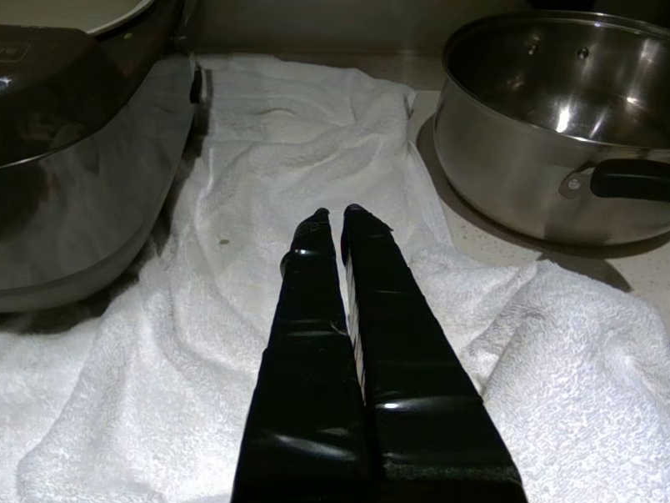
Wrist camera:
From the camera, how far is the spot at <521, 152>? 423 mm.
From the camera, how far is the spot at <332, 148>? 546 mm.
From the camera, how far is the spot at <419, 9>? 647 mm.
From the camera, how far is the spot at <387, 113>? 573 mm.
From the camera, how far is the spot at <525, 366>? 299 mm.
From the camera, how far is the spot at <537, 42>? 568 mm.
